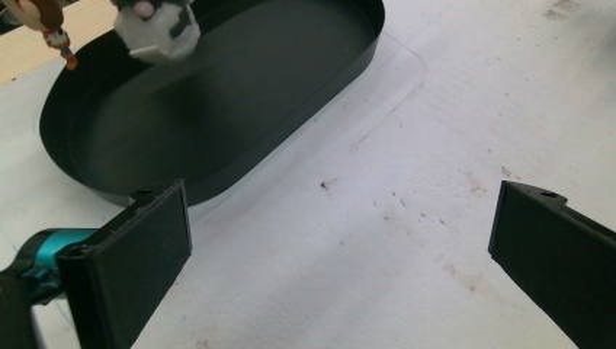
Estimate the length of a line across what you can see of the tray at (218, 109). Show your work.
Actual span: about 19.7 cm
Edge pixels: (45, 102), (327, 102)
Span in the image = 327 - 45 = 282 px
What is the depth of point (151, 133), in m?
0.24
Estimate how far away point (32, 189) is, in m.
0.21
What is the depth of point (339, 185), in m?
0.23
